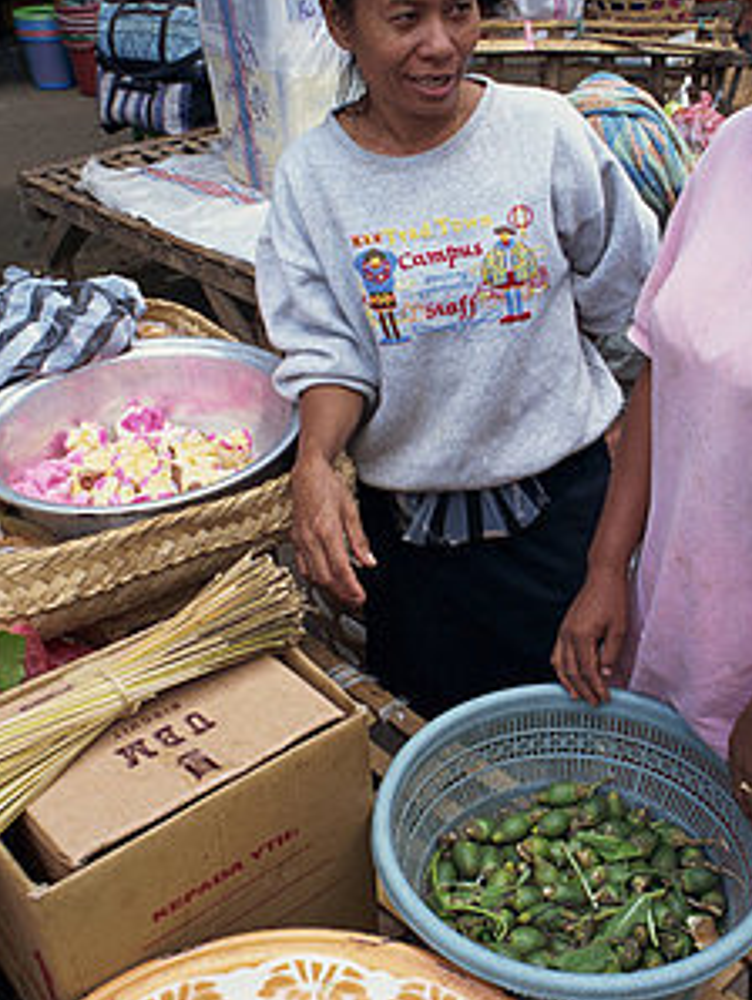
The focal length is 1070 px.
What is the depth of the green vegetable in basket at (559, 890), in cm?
138.6
